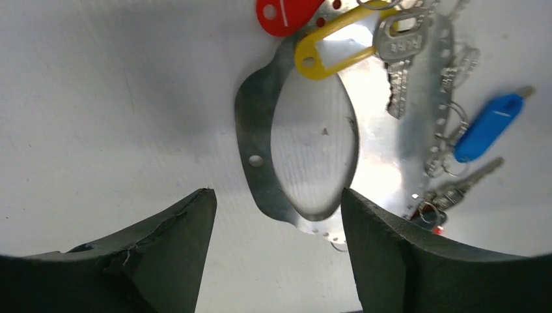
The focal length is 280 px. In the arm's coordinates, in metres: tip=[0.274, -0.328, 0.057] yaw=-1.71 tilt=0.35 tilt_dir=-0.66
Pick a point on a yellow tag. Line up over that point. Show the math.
Yellow tag: pixel (336, 45)
Where the gripper would land: (268, 160)
Error right in the image ≈ 0.034 m
Error up in the image ≈ 0.068 m
Image right, in the arm's axes = (cos(yaw), sin(yaw)) = (cos(-1.71), sin(-1.71)) = (-0.139, -0.990)
Image up, in the arm's axes = (-sin(yaw), cos(yaw)) = (0.990, -0.139)
Move = error right * image right + error up * image up = 0.034 * (-0.139, -0.990) + 0.068 * (0.990, -0.139) = (0.063, -0.043) m
Target = tip + move = (0.274, -0.328) + (0.063, -0.043) = (0.337, -0.371) m
Length of the move = sqrt(0.063^2 + (-0.043)^2) = 0.076 m
Lined up already (within 0.02 m)? 0.076 >= 0.02, so no
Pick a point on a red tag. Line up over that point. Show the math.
Red tag: pixel (284, 15)
Where the gripper would land: (268, 160)
Error right in the image ≈ 0.009 m
Error up in the image ≈ 0.081 m
Image right, in the arm's axes = (cos(yaw), sin(yaw)) = (cos(-1.71), sin(-1.71)) = (-0.139, -0.990)
Image up, in the arm's axes = (-sin(yaw), cos(yaw)) = (0.990, -0.139)
Move = error right * image right + error up * image up = 0.009 * (-0.139, -0.990) + 0.081 * (0.990, -0.139) = (0.079, -0.020) m
Target = tip + move = (0.274, -0.328) + (0.079, -0.020) = (0.353, -0.348) m
Length of the move = sqrt(0.079^2 + (-0.020)^2) = 0.081 m
Lined up already (within 0.02 m)? 0.081 >= 0.02, so no
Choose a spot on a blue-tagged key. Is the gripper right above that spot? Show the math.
Blue-tagged key: pixel (499, 113)
Where the gripper would land: (268, 160)
Error right in the image ≈ 0.132 m
Error up in the image ≈ 0.032 m
Image right, in the arm's axes = (cos(yaw), sin(yaw)) = (cos(-1.71), sin(-1.71)) = (-0.139, -0.990)
Image up, in the arm's axes = (-sin(yaw), cos(yaw)) = (0.990, -0.139)
Move = error right * image right + error up * image up = 0.132 * (-0.139, -0.990) + 0.032 * (0.990, -0.139) = (0.013, -0.135) m
Target = tip + move = (0.274, -0.328) + (0.013, -0.135) = (0.287, -0.463) m
Length of the move = sqrt(0.013^2 + (-0.135)^2) = 0.136 m
Lined up (within 0.02 m)? 0.136 >= 0.02, so no
